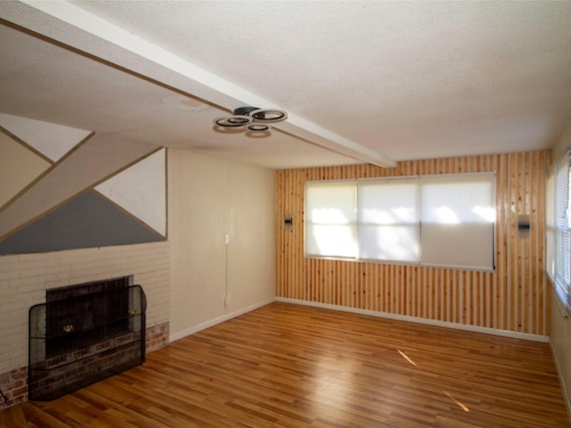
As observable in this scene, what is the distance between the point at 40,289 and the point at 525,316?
589 centimetres

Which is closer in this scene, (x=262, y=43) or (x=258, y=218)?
(x=262, y=43)

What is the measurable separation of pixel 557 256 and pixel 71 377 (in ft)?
17.1

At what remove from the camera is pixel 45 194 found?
348 cm

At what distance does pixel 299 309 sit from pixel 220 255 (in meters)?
1.87

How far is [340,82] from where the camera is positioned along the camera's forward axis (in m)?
2.28

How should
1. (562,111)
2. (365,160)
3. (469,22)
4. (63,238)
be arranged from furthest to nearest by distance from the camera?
(365,160)
(63,238)
(562,111)
(469,22)

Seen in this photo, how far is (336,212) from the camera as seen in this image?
6.43 metres

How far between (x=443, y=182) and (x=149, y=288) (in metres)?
4.47

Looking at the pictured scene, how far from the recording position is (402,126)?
346cm

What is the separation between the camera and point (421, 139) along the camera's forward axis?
13.3ft

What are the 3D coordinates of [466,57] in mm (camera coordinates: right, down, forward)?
(985, -853, 1910)

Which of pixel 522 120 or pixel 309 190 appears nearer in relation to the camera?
pixel 522 120

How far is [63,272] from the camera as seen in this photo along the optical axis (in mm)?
3610

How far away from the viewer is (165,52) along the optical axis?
1858mm

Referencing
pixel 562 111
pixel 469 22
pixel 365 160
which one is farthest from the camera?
pixel 365 160

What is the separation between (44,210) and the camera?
347cm

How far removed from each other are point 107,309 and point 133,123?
208cm

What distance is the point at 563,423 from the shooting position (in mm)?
2882

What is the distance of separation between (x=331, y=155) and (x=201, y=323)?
10.4 ft

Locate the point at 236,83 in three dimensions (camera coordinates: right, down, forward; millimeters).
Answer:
(-321, -854, 2313)

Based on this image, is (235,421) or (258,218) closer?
(235,421)

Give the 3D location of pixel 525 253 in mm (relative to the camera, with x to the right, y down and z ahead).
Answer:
(3319, 542, 4836)
